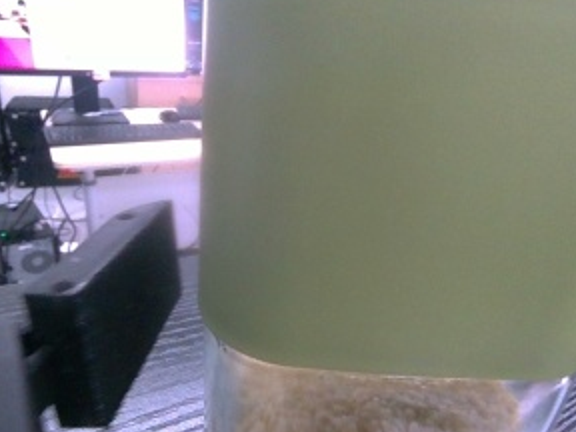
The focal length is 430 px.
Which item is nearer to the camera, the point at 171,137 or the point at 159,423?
the point at 159,423

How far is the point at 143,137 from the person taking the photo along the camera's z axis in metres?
1.254

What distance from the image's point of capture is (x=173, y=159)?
1.137 meters

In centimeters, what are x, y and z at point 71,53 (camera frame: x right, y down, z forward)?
(-63.2, -47.7, 128.0)

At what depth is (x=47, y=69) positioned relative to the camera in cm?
127.0

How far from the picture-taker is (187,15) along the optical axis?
4.544 ft

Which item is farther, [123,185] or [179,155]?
[123,185]

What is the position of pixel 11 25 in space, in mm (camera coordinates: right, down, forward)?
(-754, -521, 1198)

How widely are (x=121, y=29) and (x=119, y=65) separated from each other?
105 millimetres

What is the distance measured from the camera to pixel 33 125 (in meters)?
2.255

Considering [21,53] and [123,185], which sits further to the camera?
[123,185]

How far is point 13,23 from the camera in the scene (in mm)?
1198

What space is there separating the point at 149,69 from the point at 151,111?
0.610 feet

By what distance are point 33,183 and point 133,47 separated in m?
1.340

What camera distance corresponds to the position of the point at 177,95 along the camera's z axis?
217.6cm

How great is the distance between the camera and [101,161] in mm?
1081

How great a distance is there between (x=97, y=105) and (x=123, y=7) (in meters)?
0.328

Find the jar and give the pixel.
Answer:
(445,171)
